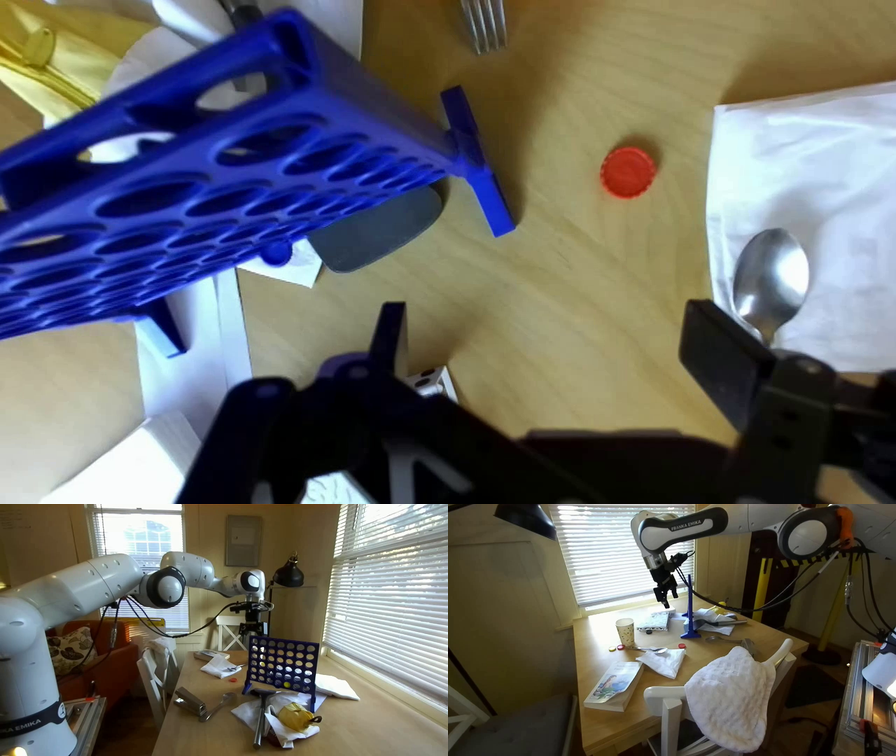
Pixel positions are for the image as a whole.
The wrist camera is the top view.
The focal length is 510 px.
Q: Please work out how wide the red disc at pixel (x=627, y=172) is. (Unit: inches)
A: 1.3 in.
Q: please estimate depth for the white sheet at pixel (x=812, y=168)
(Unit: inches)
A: 11.6 in.
